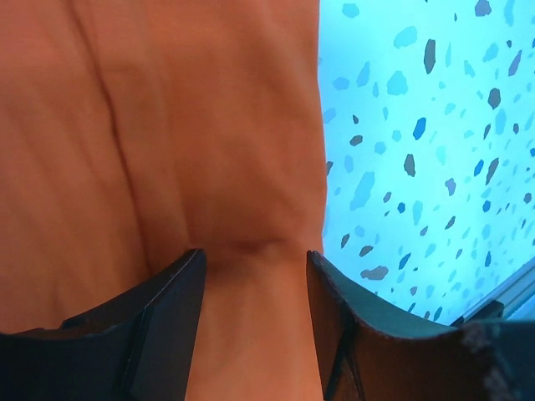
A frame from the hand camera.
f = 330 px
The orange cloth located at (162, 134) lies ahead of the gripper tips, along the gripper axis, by 0.022 m.
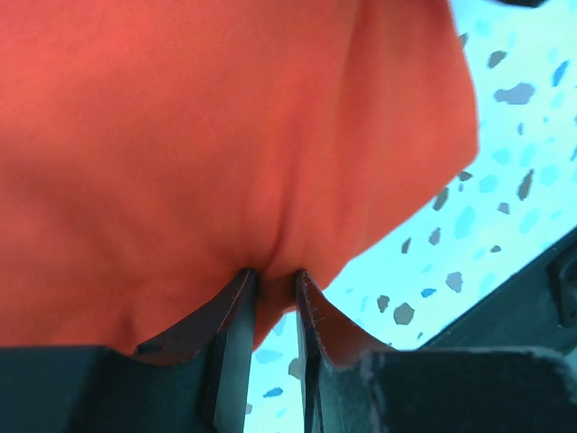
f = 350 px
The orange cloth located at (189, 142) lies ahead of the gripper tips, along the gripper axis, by 0.022 m.
